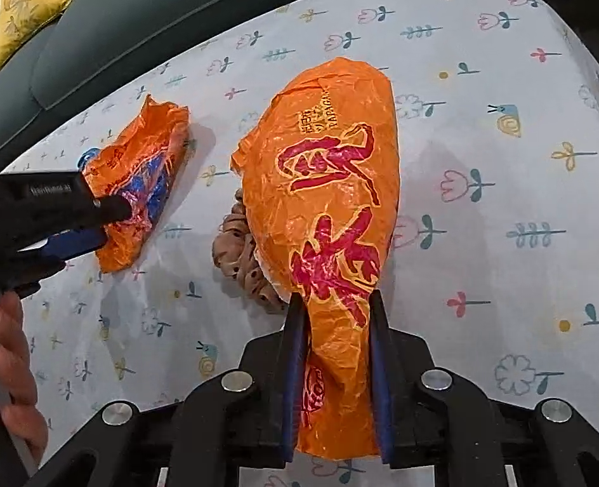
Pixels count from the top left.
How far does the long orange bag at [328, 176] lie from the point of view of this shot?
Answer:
The long orange bag at [328, 176] sits about 0.118 m away.
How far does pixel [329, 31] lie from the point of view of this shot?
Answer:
Pixel [329, 31] sits about 0.231 m away.
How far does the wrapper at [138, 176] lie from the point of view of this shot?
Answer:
The wrapper at [138, 176] sits about 0.232 m away.
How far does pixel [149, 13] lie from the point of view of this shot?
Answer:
Pixel [149, 13] sits about 0.610 m away.
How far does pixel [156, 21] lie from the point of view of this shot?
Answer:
Pixel [156, 21] sits about 0.619 m away.
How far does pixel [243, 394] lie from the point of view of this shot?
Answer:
Pixel [243, 394] sits about 0.076 m away.
